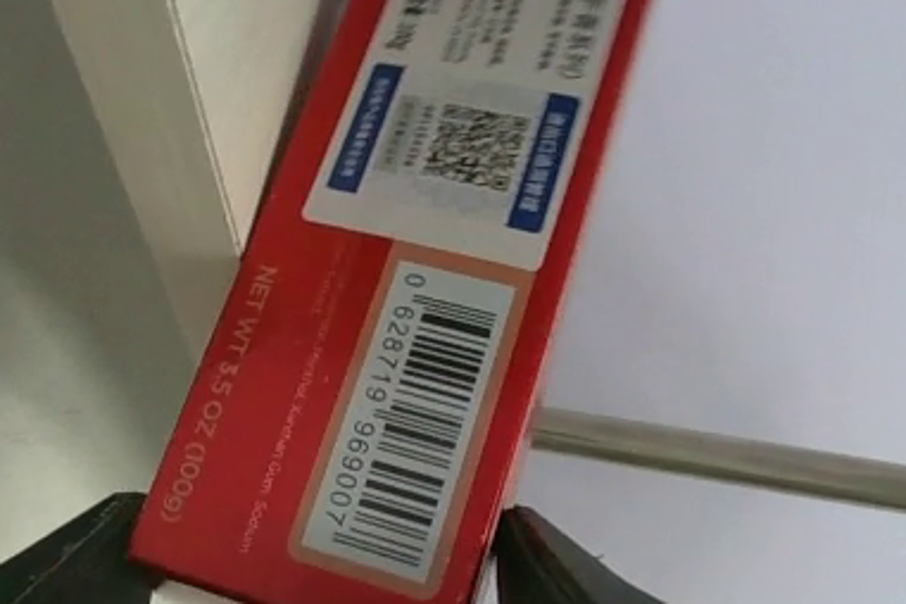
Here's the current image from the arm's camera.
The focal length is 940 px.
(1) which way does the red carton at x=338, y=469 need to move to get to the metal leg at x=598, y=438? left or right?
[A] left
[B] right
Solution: B
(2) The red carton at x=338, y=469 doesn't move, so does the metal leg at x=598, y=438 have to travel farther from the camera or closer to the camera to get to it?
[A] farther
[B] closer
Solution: B
